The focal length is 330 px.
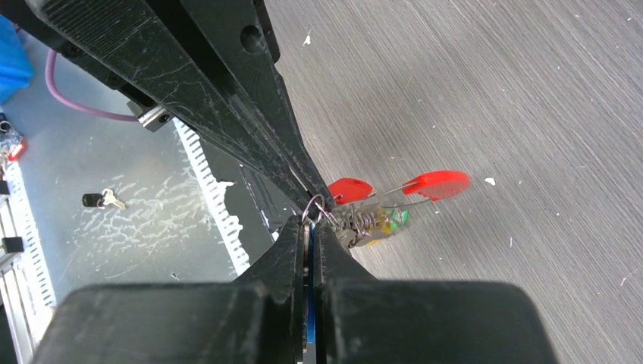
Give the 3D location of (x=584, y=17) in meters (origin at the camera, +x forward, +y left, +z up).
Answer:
(0.324, -0.266, 0.168)

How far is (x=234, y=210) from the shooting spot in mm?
436

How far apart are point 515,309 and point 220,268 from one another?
0.442m

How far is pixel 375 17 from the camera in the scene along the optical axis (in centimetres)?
39.6

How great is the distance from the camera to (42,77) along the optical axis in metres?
0.592

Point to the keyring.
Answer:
(315, 205)

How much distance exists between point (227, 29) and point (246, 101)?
0.082 ft

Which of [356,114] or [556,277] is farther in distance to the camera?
[356,114]

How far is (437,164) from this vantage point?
0.360 meters

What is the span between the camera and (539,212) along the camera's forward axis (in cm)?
32.3

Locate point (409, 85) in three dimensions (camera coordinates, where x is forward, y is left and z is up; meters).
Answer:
(0.376, -0.106, 0.116)

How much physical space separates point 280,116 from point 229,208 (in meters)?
0.337

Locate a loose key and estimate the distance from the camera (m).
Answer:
[102,200], 0.515 m

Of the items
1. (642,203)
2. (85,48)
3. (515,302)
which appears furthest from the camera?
(642,203)

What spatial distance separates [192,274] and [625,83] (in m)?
0.533

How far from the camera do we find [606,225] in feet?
1.000

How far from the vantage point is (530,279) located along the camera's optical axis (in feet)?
1.055

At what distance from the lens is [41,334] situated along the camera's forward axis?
0.545 metres

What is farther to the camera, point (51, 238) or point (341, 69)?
point (51, 238)
